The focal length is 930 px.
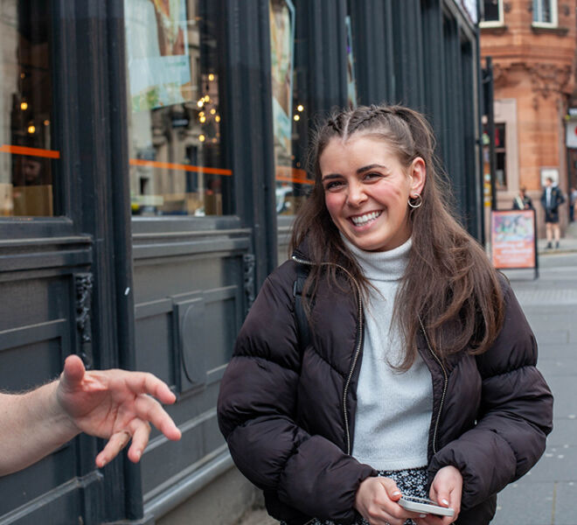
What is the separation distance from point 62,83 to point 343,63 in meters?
3.92

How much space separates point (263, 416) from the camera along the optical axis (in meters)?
2.27

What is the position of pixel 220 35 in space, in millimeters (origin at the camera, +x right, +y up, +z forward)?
(-392, 1312, 5391)

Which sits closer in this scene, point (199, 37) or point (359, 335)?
point (359, 335)

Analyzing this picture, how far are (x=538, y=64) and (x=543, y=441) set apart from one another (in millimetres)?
31017

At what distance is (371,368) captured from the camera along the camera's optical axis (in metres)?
2.33

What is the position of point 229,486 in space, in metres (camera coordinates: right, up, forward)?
(-0.31, -1.20, 4.97)

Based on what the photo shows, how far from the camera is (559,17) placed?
106 feet

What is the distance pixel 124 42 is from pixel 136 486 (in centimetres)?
187

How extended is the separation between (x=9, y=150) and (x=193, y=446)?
181 centimetres

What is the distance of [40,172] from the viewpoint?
3715 mm

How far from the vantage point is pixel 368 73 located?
27.2 feet

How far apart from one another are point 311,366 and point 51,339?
1.56 meters

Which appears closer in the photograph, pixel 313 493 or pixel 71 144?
pixel 313 493

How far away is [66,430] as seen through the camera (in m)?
1.79

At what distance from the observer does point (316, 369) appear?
2.28 metres

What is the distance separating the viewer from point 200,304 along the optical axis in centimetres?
471

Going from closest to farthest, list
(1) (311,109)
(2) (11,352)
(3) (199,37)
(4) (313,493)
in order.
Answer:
1. (4) (313,493)
2. (2) (11,352)
3. (3) (199,37)
4. (1) (311,109)

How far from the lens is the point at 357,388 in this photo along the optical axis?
7.49ft

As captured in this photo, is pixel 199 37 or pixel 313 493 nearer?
pixel 313 493

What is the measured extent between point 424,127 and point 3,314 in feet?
5.31

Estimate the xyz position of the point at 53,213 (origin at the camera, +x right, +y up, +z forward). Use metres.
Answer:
(-0.94, 0.20, 3.73)

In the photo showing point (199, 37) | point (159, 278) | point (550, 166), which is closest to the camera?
point (159, 278)
